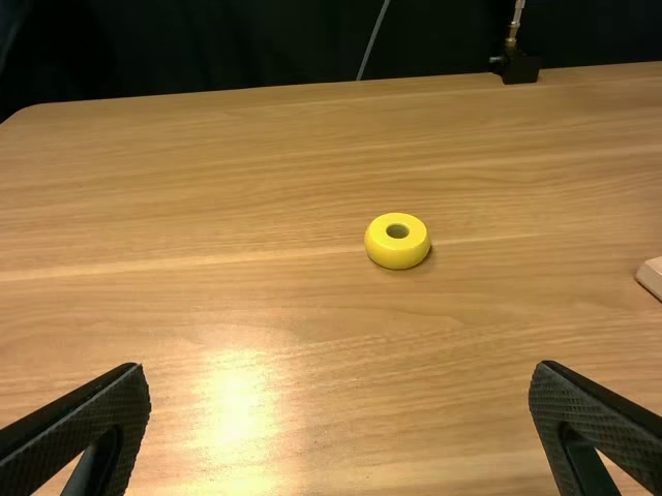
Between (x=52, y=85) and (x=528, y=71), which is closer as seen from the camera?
(x=528, y=71)

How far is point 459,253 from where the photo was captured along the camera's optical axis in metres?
0.305

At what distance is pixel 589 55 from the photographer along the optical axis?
2.204 feet

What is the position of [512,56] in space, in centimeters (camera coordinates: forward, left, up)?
(53.2, -23.6, 25.2)

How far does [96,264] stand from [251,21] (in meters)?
0.502

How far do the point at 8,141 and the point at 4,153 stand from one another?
3.6cm

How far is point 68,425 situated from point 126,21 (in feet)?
2.437

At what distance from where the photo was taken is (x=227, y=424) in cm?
21.5

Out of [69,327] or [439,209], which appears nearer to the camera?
[69,327]

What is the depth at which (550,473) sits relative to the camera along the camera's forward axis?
0.189 metres

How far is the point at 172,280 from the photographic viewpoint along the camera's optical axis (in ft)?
0.973

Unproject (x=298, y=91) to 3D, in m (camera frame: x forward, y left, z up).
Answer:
(0.554, 0.050, 0.212)

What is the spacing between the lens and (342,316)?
26.5cm

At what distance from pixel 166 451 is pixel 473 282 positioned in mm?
214

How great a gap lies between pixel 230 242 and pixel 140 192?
0.127 meters

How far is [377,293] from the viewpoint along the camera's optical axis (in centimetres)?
27.9

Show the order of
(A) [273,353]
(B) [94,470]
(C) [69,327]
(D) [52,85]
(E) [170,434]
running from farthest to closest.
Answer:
(D) [52,85]
(C) [69,327]
(A) [273,353]
(E) [170,434]
(B) [94,470]

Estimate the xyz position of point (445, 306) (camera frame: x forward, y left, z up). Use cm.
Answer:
(26.8, -7.3, -4.0)

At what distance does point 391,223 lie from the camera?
0.996 feet

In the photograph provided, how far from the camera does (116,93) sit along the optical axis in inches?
27.57

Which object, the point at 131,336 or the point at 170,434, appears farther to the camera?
the point at 131,336

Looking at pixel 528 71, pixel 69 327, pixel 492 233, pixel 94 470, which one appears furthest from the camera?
pixel 528 71

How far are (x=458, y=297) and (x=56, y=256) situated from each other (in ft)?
1.022
